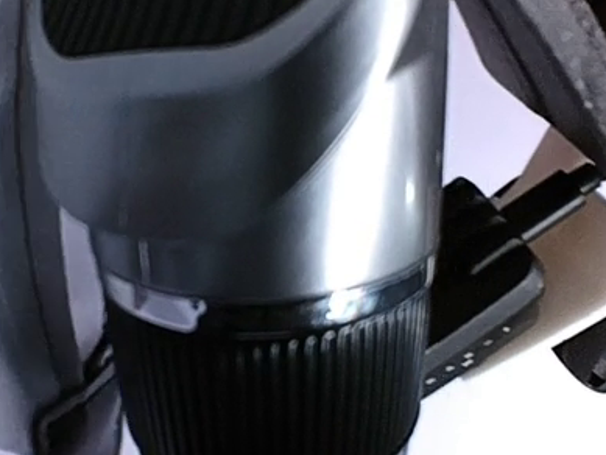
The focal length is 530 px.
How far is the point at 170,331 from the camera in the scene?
2.11 inches

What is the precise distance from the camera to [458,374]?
112mm

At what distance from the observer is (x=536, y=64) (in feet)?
0.252

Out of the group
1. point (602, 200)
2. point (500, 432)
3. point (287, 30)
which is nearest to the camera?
point (287, 30)

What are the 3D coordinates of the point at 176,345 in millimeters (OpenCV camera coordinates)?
(-13, 12, 54)

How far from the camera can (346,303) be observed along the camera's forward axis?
2.07 inches

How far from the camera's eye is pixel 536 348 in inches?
4.48

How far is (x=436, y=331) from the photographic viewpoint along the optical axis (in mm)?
106

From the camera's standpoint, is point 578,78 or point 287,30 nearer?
point 287,30

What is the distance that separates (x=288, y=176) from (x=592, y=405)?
848 millimetres

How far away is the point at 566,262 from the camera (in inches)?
4.47

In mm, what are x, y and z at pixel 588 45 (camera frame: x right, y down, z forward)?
(41, -25, 64)

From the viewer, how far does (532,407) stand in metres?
0.696

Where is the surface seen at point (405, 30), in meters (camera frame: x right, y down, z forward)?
(0.010, -0.018, 0.046)

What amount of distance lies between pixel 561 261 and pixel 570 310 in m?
0.012

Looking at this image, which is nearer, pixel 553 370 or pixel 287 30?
pixel 287 30

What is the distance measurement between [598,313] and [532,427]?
0.702 metres

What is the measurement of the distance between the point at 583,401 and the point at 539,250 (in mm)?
743

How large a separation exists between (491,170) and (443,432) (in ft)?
1.199

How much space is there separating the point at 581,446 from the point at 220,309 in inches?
33.96

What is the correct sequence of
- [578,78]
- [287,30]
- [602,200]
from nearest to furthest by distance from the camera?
[287,30] < [578,78] < [602,200]

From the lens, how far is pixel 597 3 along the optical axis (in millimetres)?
76

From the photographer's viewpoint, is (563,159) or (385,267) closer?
(385,267)
